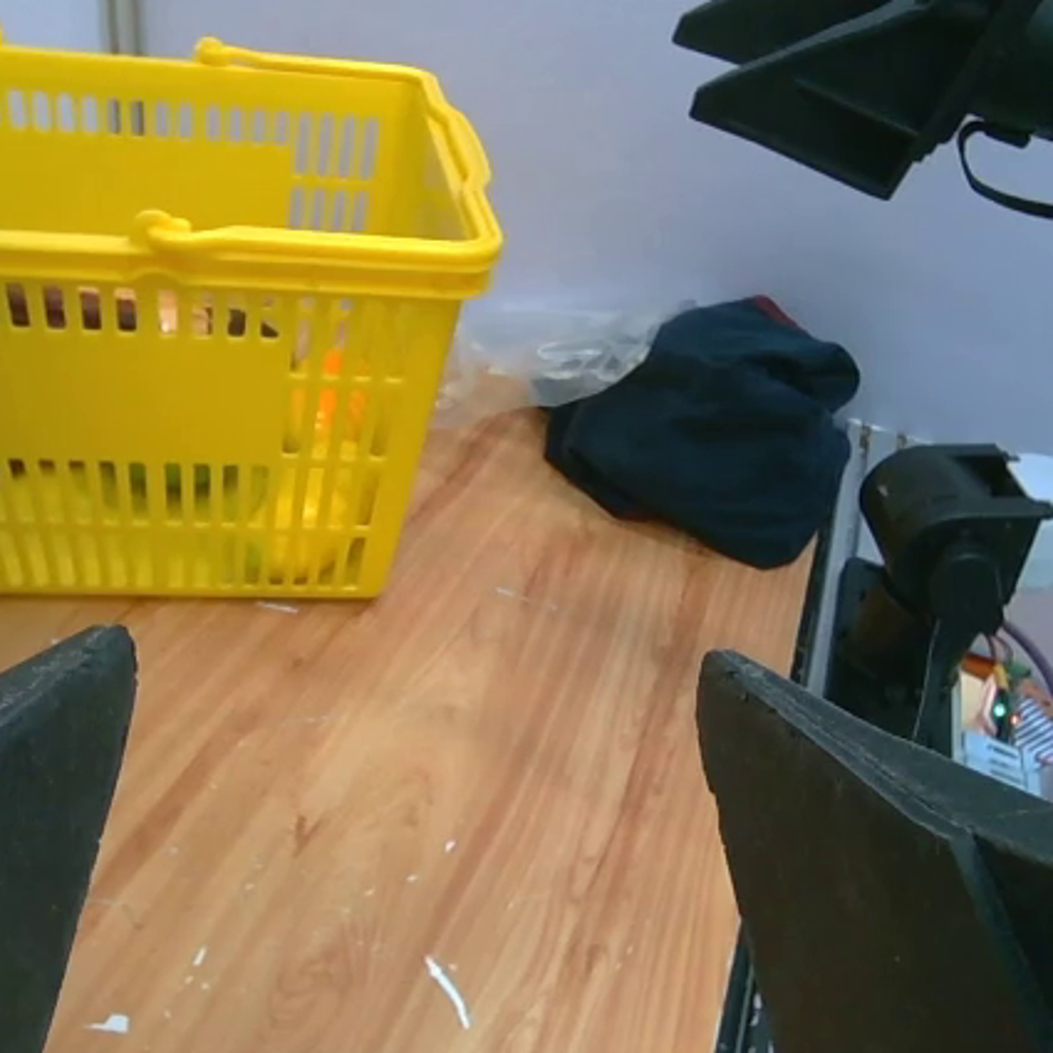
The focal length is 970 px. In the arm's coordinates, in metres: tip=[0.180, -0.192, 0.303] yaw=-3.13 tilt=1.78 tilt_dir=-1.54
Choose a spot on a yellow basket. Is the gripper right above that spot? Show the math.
Yellow basket: pixel (164, 291)
Spot straight below the gripper: below the image
Offset right in the image: about -0.109 m
Offset up in the image: about 0.289 m
Image right, in the arm's axes = (cos(yaw), sin(yaw)) = (cos(-3.13), sin(-3.13)) = (-1.000, -0.012)
Image up, in the arm's axes = (-sin(yaw), cos(yaw)) = (0.012, -1.000)
Move = offset right * image right + offset up * image up = -0.109 * (-1.000, -0.012) + 0.289 * (0.012, -1.000) = (0.112, -0.288) m
Goal = tip + move = (0.180, -0.192) + (0.112, -0.288) = (0.292, -0.480) m
Length of the move = sqrt(0.112^2 + (-0.288)^2) = 0.309 m
Lined up (within 0.02 m)? 0.309 >= 0.02, so no
